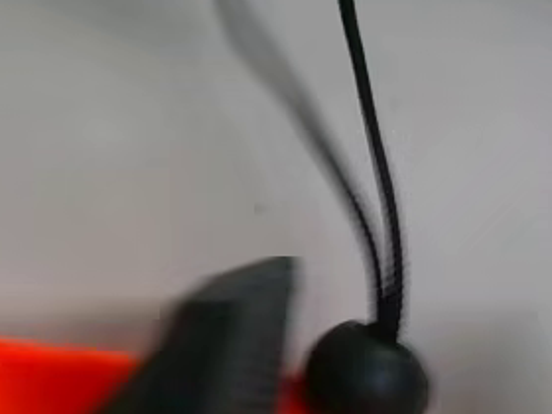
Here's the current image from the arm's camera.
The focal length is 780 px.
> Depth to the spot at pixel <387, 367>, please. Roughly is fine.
Estimated at 4 in.
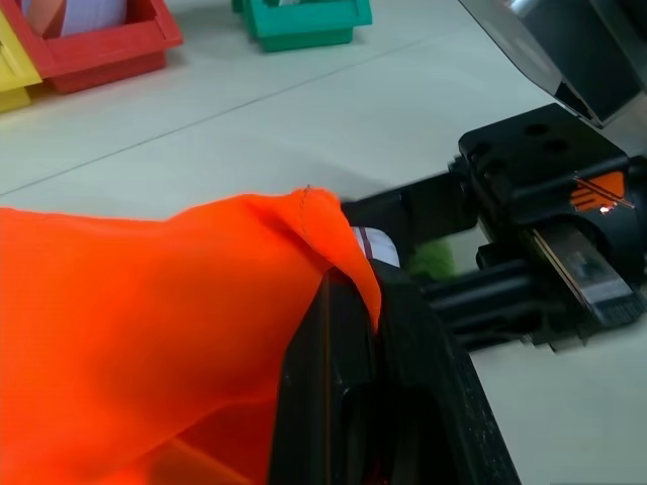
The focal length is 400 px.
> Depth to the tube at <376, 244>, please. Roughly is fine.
Estimated at 4 in.
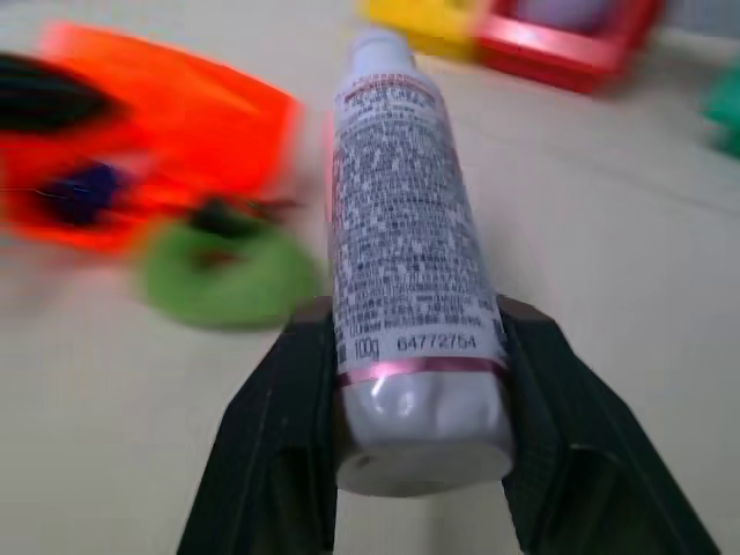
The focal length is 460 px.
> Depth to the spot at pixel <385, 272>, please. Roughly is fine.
Estimated at 3 in.
